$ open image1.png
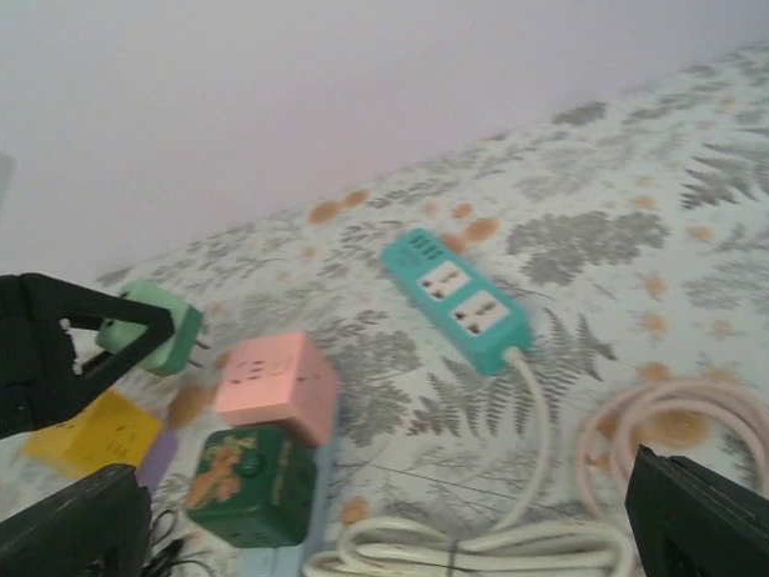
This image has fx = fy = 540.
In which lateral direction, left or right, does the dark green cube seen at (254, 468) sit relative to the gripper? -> left
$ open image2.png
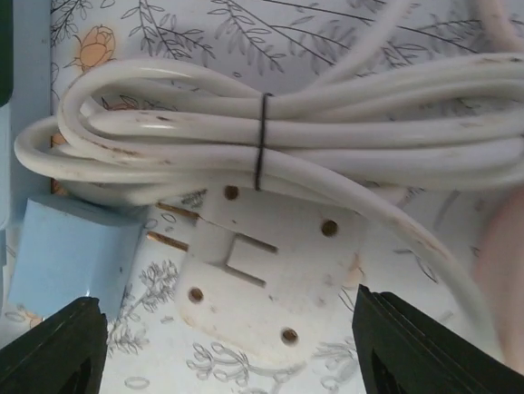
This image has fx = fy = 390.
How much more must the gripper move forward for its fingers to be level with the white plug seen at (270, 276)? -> 0.037 m
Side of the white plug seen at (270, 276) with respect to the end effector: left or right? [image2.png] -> right
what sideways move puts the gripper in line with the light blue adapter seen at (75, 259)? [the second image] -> left 0.060 m
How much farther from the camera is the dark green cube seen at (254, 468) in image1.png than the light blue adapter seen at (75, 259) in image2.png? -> 0.163 m
